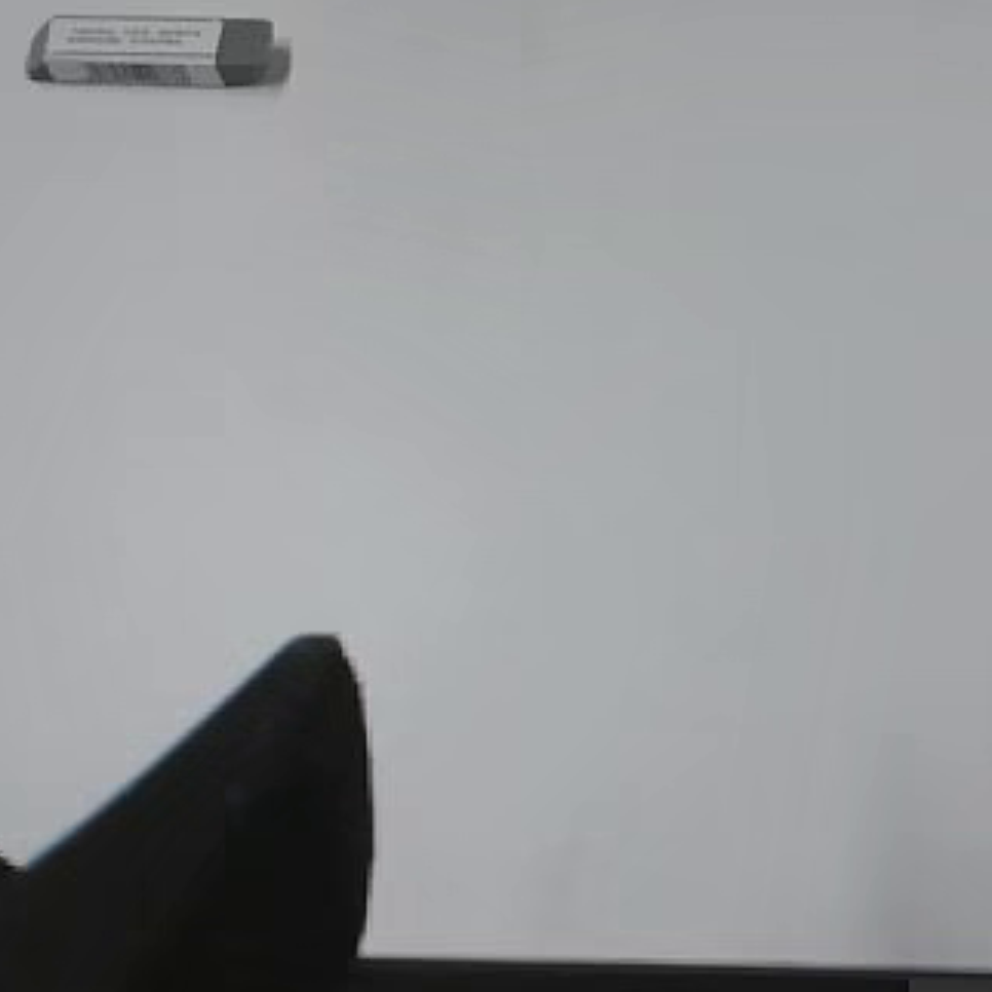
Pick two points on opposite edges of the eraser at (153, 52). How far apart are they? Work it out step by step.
Physical size ≈ 6.4 cm
Edge pixels: (29, 52), (288, 52)
Size in pixels = 288 - 29 = 259 px
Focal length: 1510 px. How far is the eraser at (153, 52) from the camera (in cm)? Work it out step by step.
Depth = focal length · physical size / size in pixels = 1510 · 6.4 / 259 = 37.3 cm
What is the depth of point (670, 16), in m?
0.405
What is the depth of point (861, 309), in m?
0.366
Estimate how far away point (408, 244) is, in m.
0.374
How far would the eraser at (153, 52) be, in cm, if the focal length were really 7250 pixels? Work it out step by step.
Depth = focal length · physical size / size in pixels = 7250 · 6.4 / 259 = 179.2 cm
